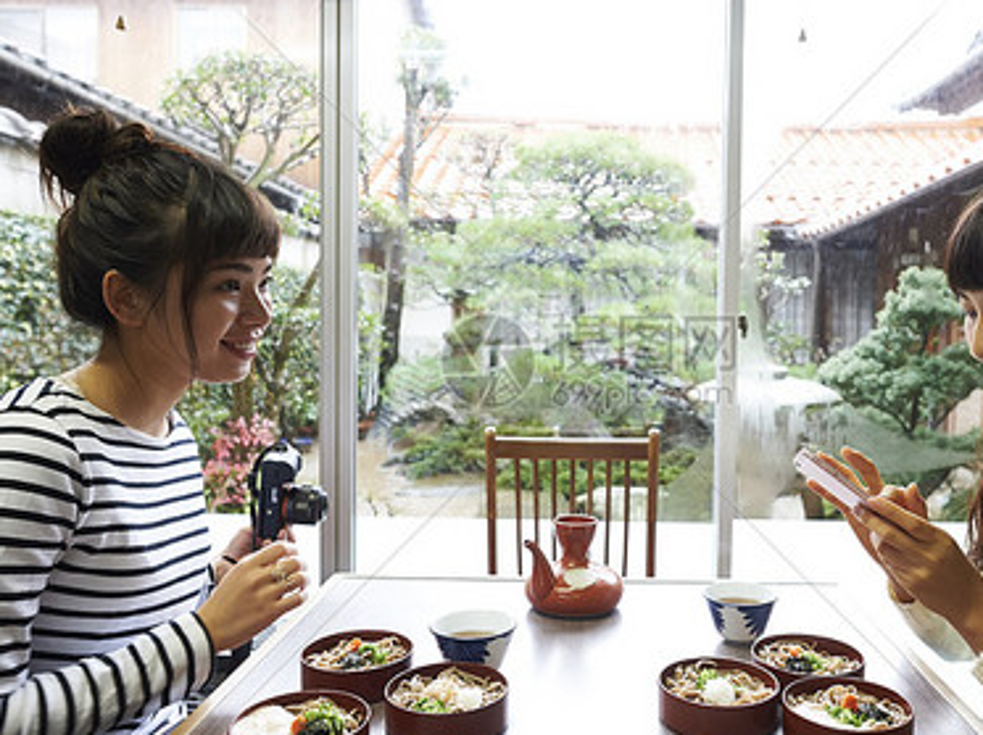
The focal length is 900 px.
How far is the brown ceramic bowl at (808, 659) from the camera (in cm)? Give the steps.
Opposite edges: (755, 662), (860, 652)
Physical size ≈ 14.0 cm
Size in the image = √((860 − 755)² + (662 − 652)²) = 105 px
Distance from the camera = focal length × physical size / size in the image = 900 × 14.0 / 105 = 120.0 cm
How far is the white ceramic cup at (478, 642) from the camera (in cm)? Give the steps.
Opposite edges: (429, 628), (512, 640)
Physical size ≈ 10.7 cm
Size in the image = √((512 − 429)² + (640 − 628)²) = 84 px
Distance from the camera = focal length × physical size / size in the image = 900 × 10.7 / 84 = 114.6 cm
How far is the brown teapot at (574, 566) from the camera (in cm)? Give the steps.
Opposite edges: (574, 514), (574, 620)
Physical size ≈ 16.8 cm
Size in the image = 620 − 514 = 106 px
Distance from the camera = focal length × physical size / size in the image = 900 × 16.8 / 106 = 142.6 cm
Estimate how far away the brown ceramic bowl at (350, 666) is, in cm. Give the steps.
Opposite edges: (300, 665), (411, 665)
Physical size ≈ 13.7 cm
Size in the image = 411 − 300 = 111 px
Distance from the camera = focal length × physical size / size in the image = 900 × 13.7 / 111 = 111.1 cm
